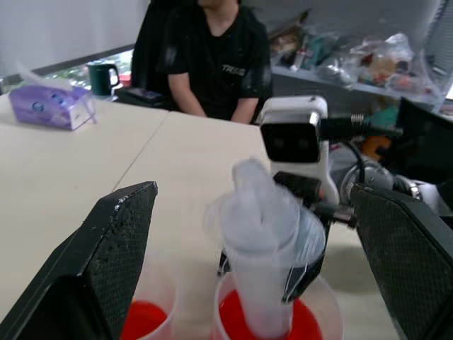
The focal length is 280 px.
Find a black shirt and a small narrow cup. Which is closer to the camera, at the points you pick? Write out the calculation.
Black shirt: pixel (212, 57), depth ≈ 104.5 cm
Small narrow cup: pixel (146, 312), depth ≈ 25.2 cm
Compare the depths: 25.2 < 104.5
Answer: small narrow cup
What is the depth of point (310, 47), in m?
1.45
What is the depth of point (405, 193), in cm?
32.3
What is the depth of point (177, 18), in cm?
101.2
